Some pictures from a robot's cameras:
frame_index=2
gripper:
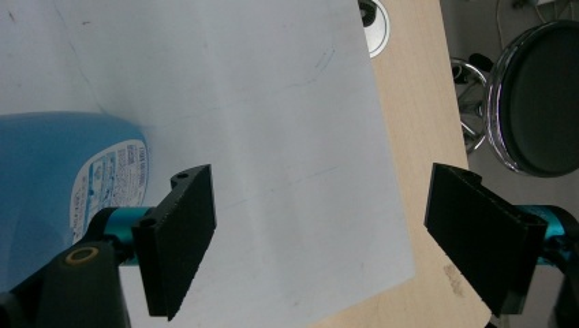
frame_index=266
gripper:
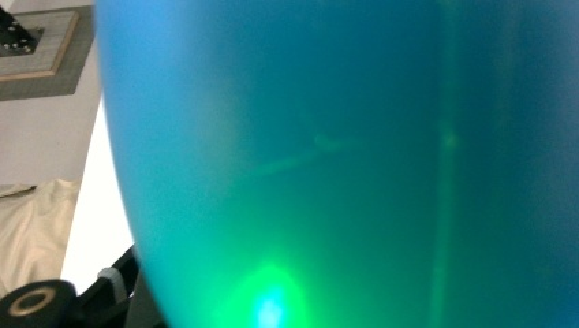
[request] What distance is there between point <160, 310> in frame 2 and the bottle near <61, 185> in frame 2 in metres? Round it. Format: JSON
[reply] {"value_m": 0.06}
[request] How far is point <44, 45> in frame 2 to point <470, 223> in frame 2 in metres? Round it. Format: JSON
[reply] {"value_m": 0.25}
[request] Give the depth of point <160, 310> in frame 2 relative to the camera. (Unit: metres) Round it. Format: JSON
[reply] {"value_m": 0.07}
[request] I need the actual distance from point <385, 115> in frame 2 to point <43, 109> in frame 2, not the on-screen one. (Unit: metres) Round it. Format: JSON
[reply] {"value_m": 0.26}
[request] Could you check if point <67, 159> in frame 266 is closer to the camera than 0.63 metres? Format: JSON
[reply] {"value": false}
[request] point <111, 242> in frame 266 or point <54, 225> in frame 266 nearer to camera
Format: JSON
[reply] {"value": "point <111, 242> in frame 266"}
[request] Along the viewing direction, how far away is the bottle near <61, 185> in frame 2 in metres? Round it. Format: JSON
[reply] {"value_m": 0.09}
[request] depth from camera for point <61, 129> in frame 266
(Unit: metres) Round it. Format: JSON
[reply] {"value_m": 0.94}
